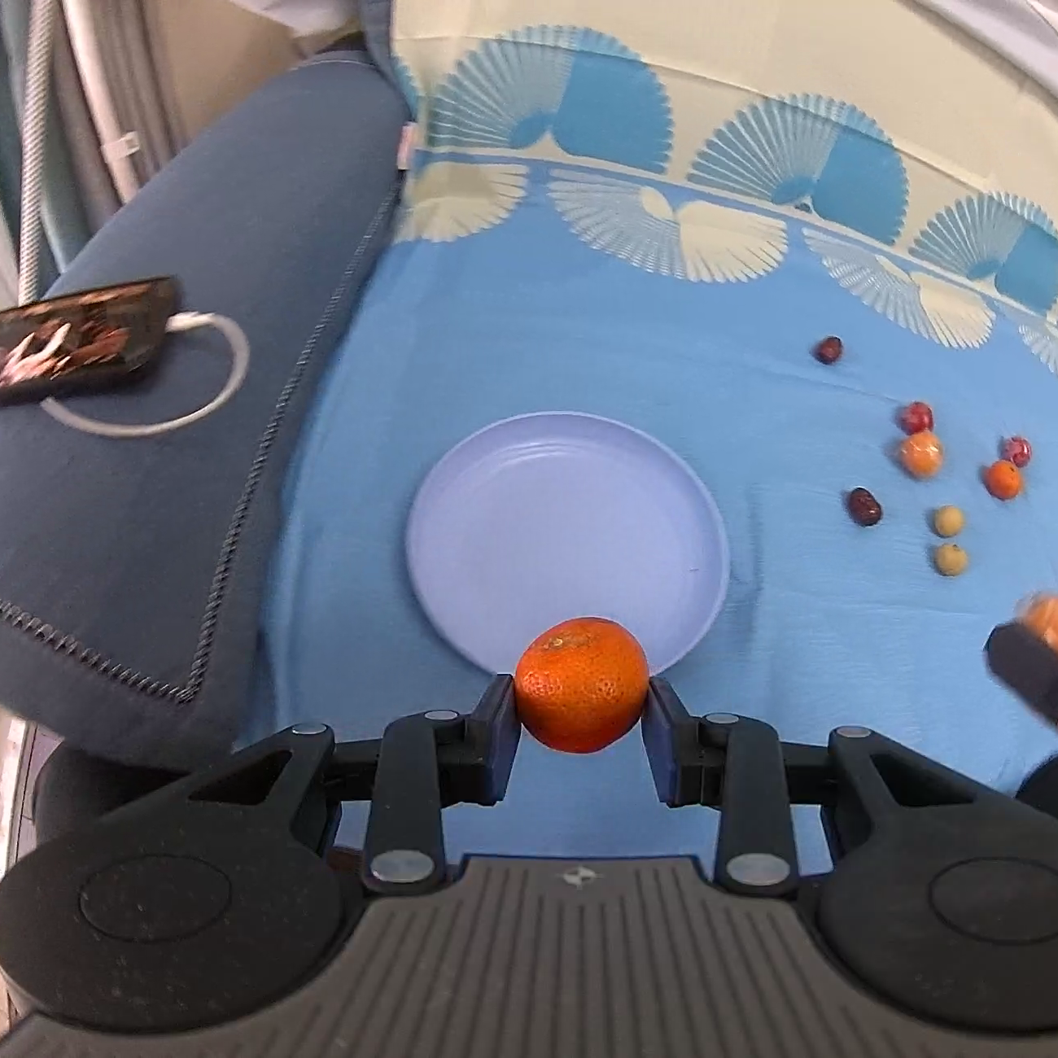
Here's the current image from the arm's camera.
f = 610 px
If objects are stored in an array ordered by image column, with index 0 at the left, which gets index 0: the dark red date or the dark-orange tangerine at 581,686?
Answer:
the dark-orange tangerine
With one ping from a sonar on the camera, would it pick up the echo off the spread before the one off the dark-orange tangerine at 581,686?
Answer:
no
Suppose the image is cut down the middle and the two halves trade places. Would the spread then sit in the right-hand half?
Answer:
no
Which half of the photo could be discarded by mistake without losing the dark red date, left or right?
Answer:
left
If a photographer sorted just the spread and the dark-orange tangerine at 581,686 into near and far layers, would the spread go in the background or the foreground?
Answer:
the background
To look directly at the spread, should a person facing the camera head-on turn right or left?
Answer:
left
